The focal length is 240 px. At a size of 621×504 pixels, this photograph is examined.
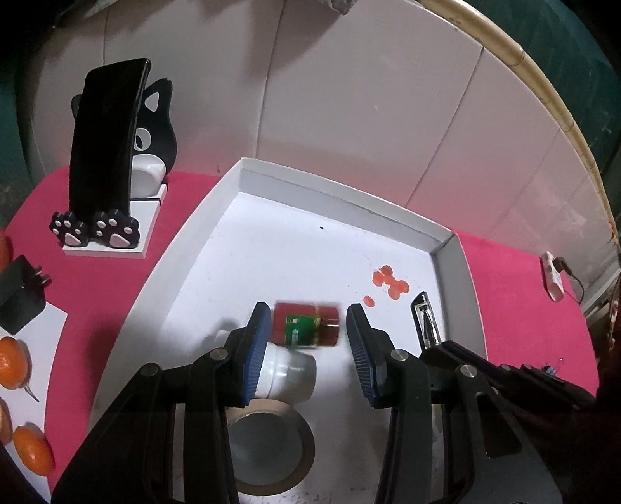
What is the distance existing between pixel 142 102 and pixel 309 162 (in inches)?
7.24

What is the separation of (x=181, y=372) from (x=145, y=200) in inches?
7.68

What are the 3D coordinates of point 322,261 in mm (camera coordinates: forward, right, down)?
(214, 14, 7)

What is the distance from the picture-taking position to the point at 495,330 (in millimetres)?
211

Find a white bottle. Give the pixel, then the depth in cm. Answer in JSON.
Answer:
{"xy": [287, 374], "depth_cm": 10.8}

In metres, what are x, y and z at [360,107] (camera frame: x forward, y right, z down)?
(0.197, 0.051, -0.142)

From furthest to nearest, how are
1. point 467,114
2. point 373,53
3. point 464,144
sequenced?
point 464,144 > point 467,114 > point 373,53

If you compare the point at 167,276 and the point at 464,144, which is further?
the point at 464,144

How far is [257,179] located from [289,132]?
0.058m

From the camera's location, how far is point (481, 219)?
0.300 metres

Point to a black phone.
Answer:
[106, 132]

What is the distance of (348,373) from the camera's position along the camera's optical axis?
156 mm

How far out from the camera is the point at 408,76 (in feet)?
0.546

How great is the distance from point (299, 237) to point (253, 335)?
14.4cm

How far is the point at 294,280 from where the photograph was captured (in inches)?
7.67

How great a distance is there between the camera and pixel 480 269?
272 millimetres

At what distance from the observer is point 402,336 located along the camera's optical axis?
184mm

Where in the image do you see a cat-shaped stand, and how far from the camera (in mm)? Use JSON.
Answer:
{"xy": [153, 128], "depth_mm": 163}

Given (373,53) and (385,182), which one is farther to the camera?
(385,182)

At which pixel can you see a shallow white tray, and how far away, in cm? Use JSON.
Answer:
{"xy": [341, 195], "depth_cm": 23.4}

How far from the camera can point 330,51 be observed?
154 millimetres

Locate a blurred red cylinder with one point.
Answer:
(306, 323)
